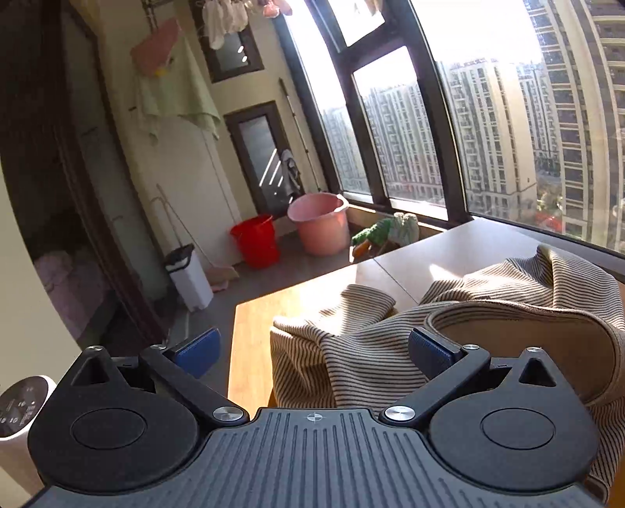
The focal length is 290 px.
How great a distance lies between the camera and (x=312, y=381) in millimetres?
256

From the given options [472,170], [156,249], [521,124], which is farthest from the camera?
[156,249]

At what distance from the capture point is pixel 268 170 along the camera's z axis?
228.5 cm

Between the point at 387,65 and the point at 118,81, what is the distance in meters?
1.922

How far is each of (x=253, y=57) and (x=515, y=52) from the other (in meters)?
1.996

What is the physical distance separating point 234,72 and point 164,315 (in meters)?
1.913

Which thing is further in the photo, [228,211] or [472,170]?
[228,211]

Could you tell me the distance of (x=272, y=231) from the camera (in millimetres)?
2108

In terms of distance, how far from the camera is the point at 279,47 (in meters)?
1.967

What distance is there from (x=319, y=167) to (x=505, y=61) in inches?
71.42

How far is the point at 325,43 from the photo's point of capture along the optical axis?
142.4 centimetres

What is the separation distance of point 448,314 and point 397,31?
132.5 cm

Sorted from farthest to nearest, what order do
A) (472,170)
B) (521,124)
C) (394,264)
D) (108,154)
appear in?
(108,154), (472,170), (521,124), (394,264)

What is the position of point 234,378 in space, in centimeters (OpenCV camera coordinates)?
(-9.3, 14.3, 32.3)

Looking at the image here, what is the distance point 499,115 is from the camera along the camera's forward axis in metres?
0.847

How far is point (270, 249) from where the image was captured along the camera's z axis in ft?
6.903

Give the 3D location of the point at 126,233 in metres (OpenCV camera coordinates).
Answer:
(-1.308, -0.183, 1.763)

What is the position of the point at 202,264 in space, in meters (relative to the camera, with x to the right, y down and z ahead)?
(-0.795, 0.032, 2.020)

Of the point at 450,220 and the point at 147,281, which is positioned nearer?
the point at 450,220

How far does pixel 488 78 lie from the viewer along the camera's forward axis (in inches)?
31.42

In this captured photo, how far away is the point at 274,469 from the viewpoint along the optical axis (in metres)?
0.048

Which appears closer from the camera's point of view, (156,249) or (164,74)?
(164,74)

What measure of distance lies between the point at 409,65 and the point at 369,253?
1.080m
